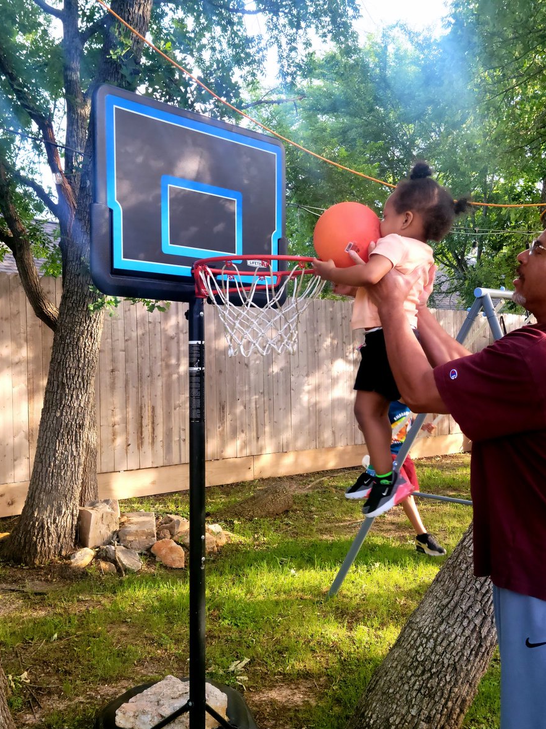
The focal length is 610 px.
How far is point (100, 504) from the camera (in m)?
5.766
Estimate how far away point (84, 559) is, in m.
5.125
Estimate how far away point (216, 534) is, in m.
5.828
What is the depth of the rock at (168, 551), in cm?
532.0
